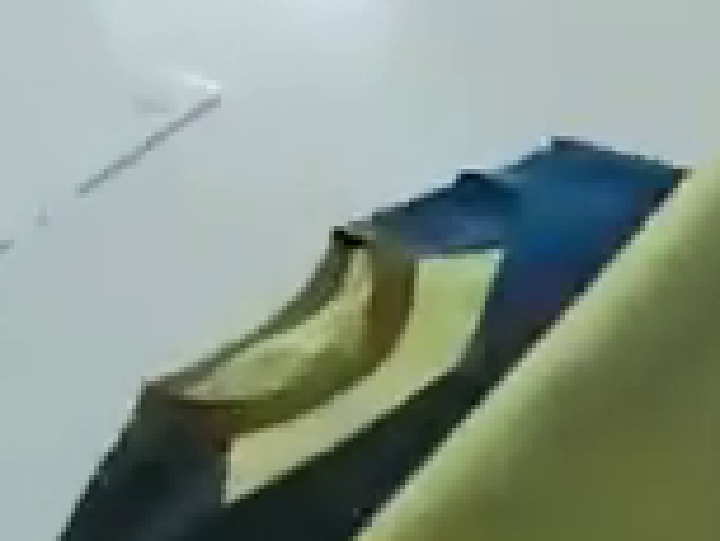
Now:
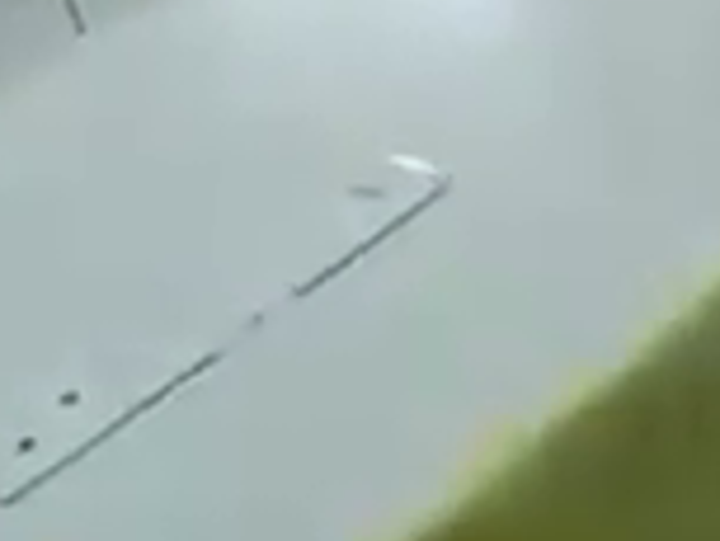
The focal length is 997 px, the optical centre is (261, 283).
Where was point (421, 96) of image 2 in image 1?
[211, 27]
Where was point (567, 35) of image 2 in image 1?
out of view
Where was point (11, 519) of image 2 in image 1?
out of view
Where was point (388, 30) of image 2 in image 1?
out of view
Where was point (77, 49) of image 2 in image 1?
out of view
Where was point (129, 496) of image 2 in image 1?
out of view
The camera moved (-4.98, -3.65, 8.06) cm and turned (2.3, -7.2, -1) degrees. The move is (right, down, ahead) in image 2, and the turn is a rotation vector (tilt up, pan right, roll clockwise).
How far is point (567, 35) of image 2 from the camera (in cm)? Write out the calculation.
Same point in image 1: out of view, so can't triangulate
Estimated depth ≈ 66.6 cm
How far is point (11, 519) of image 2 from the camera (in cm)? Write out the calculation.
Same point in image 1: out of view, so can't triangulate
Estimated depth ≈ 43.3 cm
